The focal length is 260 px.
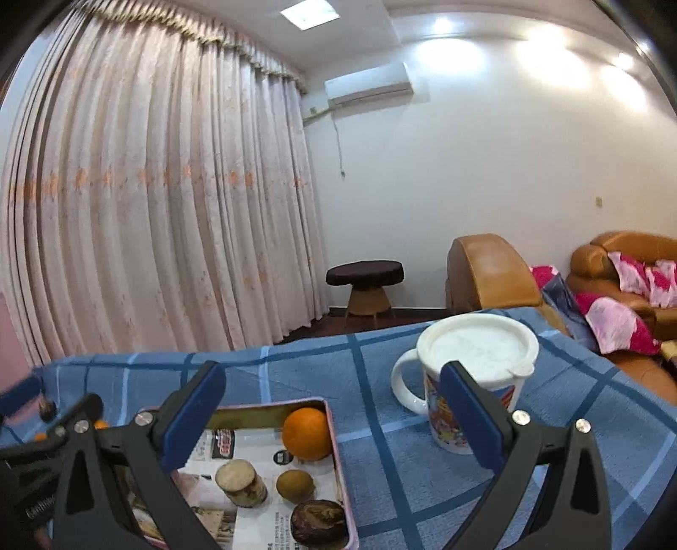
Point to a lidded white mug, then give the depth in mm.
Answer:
[486, 349], 170 mm

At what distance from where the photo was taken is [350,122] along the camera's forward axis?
84.37 inches

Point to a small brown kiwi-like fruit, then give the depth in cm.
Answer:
(295, 487), 14.9 cm

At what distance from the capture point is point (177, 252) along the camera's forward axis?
1.208 metres

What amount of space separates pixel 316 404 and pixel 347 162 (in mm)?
2475

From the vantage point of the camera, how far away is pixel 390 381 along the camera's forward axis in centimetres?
25.4

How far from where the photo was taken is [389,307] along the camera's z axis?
2.137 metres

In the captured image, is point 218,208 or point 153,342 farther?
point 218,208

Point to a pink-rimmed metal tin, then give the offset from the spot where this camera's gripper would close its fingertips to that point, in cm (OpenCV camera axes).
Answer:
(334, 449), offset (0.2, 7.4, 2.7)

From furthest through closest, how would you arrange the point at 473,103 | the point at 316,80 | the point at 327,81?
the point at 316,80
the point at 327,81
the point at 473,103

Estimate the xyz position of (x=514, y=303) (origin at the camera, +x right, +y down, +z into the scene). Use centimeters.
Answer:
(71.4, 5.1, 82.0)

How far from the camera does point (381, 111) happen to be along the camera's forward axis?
1.989 meters

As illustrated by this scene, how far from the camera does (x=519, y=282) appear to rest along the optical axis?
0.853 metres

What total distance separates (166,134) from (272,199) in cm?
102.7

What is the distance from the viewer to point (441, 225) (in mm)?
2121

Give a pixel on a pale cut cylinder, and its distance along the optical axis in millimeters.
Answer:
[241,482], 142 millimeters

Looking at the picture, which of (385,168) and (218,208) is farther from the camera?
(385,168)

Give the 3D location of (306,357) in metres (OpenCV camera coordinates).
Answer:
(-0.026, 0.075, 0.280)

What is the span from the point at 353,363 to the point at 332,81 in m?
2.667

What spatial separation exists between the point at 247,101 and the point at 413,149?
58.04 inches

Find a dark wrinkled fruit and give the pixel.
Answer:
(318, 523)

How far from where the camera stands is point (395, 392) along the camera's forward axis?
0.754 ft
